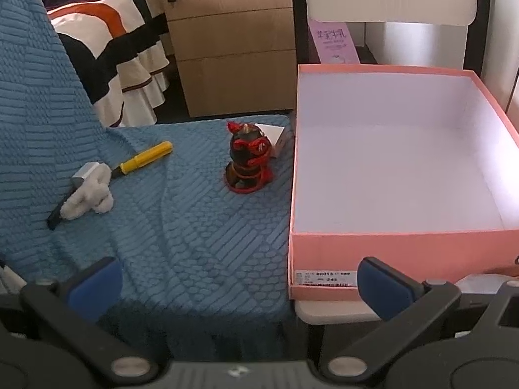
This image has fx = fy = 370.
The red-and-black figurine — how long is it?
A: 2.5 inches B: 1.6 inches C: 4.1 inches

C: 4.1 inches

How wide must the gripper open to fit around the red-and-black figurine?
A: 2.3 inches B: 4.1 inches C: 1.2 inches

A: 2.3 inches

camera to the pink box distance pls
A: 6.0 inches B: 12.7 inches

B: 12.7 inches

